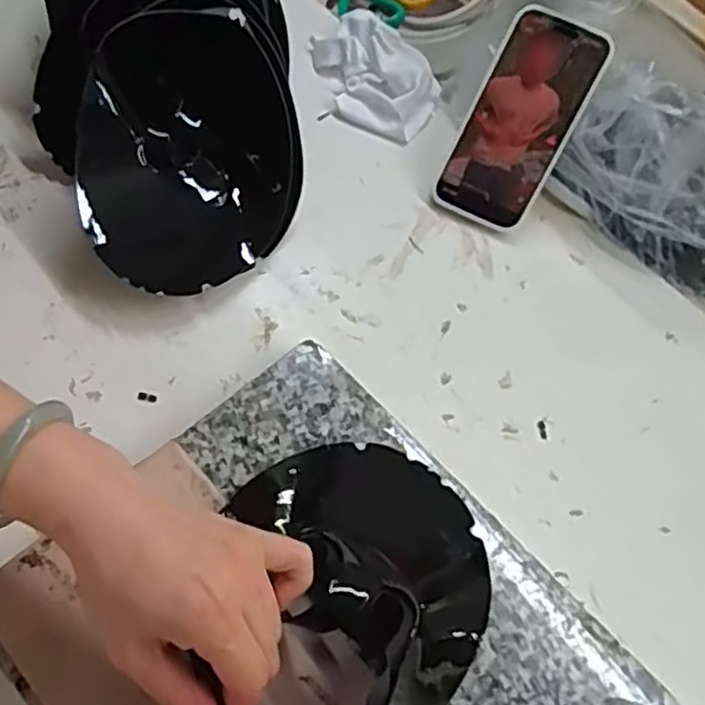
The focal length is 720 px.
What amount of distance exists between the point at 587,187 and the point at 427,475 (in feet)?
0.989

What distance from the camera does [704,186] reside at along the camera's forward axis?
64.9 centimetres

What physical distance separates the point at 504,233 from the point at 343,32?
9.62 inches

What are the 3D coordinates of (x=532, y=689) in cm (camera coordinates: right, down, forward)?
(10.1, 19.5, 43.6)

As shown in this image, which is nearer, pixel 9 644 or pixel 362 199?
pixel 9 644

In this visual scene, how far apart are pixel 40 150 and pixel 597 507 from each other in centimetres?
50.6

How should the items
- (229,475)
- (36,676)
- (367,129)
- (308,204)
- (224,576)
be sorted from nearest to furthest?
(224,576) < (36,676) < (229,475) < (308,204) < (367,129)

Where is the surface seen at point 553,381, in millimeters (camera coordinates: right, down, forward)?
(148, 23, 575)

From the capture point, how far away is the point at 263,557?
34.6 cm

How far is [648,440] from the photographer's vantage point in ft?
1.878

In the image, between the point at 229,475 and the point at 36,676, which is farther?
the point at 229,475

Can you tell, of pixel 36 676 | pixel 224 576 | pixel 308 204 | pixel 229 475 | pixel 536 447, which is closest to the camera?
pixel 224 576

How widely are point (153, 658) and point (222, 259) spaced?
0.287m

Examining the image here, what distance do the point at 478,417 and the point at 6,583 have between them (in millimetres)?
336

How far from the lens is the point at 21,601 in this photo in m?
0.381

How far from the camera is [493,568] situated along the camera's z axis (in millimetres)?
465

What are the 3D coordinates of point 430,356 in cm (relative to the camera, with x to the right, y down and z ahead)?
(5.6, 0.3, 55.9)

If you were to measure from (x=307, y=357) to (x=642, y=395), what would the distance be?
26.7 centimetres

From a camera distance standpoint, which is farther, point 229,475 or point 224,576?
point 229,475

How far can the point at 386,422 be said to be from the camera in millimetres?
496

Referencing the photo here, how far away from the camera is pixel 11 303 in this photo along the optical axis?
1.632ft

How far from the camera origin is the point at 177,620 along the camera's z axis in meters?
0.297

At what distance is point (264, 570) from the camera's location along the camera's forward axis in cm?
33.9
